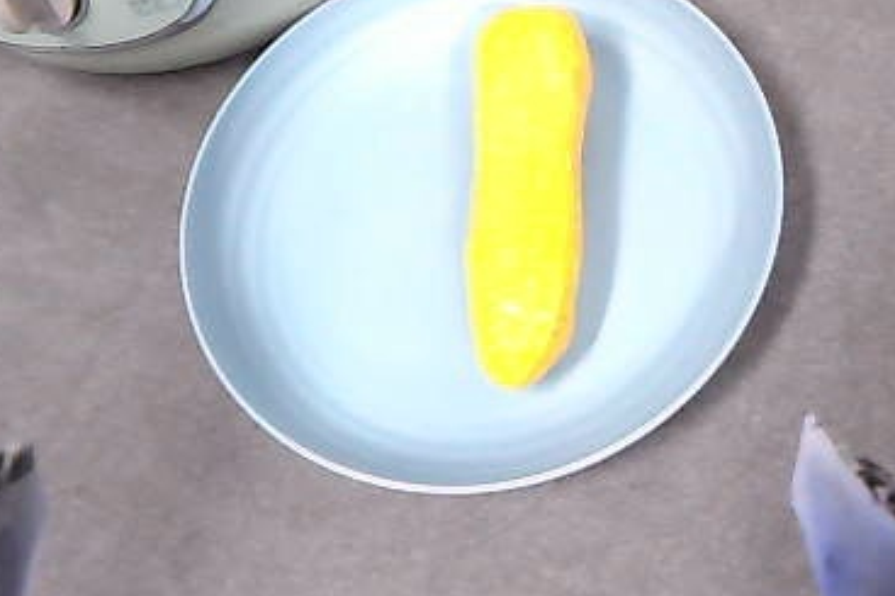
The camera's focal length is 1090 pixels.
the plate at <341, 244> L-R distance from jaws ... Left by 3 centimetres
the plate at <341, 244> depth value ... 38 centimetres
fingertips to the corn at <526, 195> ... 21 centimetres
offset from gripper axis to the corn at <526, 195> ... Right by 3 centimetres, down by 3 centimetres
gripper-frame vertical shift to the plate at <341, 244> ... Down by 6 centimetres
